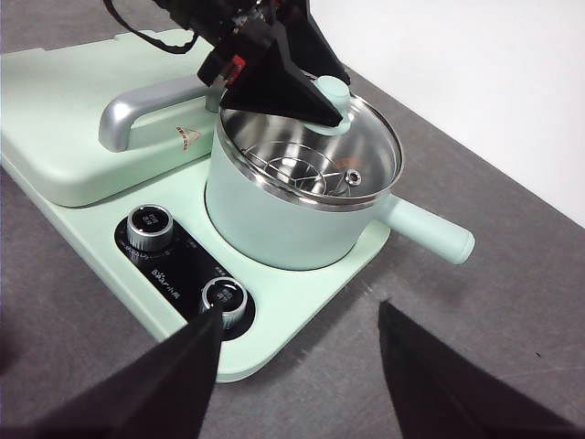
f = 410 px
Prompt: If the image were flipped top-to-bottom, would the lid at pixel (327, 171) lie to the left or right of the dial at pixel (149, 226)?
Response: right

Prompt: Suppose the dial was the goal and the gripper had been traveling to the right as the camera sees it. Has it stopped short or overshot?
Response: overshot

